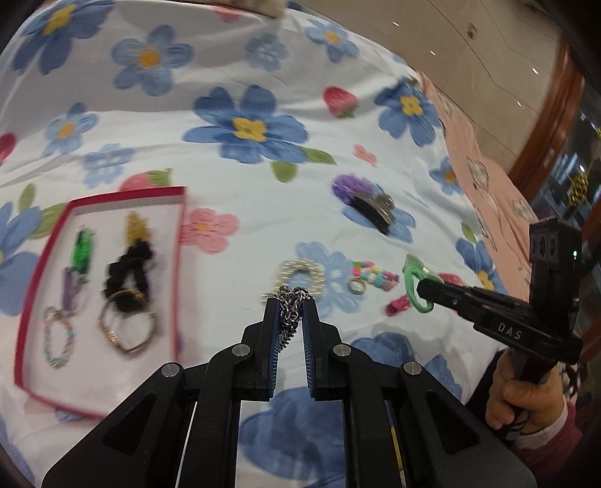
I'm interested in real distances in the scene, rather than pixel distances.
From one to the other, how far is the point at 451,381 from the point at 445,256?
0.262 metres

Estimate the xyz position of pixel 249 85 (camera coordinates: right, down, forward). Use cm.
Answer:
(-9.5, -38.4, 45.1)

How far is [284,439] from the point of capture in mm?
135

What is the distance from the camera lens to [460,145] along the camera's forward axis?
769mm

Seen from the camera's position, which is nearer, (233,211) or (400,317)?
(400,317)

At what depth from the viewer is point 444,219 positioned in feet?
1.650

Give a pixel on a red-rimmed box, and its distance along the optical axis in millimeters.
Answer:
[176, 262], 227 millimeters

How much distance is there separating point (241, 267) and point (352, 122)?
1.838 ft

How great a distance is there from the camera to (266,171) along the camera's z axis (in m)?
0.392

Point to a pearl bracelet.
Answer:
[300, 276]

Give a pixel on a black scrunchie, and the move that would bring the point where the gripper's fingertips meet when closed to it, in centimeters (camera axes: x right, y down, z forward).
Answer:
(127,271), offset (-17.3, -0.8, 7.3)

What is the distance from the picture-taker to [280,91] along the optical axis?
0.491 meters

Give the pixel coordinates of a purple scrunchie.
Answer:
[350, 186]

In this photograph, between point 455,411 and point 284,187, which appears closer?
point 455,411

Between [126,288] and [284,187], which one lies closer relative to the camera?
[126,288]

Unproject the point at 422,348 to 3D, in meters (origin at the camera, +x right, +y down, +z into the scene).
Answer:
(0.159, 0.123, 0.226)

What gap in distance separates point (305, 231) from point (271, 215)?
55mm

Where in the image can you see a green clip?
(82, 251)

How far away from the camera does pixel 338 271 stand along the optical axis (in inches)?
11.85

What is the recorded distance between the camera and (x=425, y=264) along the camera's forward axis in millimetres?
355

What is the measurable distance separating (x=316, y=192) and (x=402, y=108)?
0.496 meters

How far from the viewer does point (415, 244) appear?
1.252 ft

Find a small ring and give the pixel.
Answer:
(357, 286)
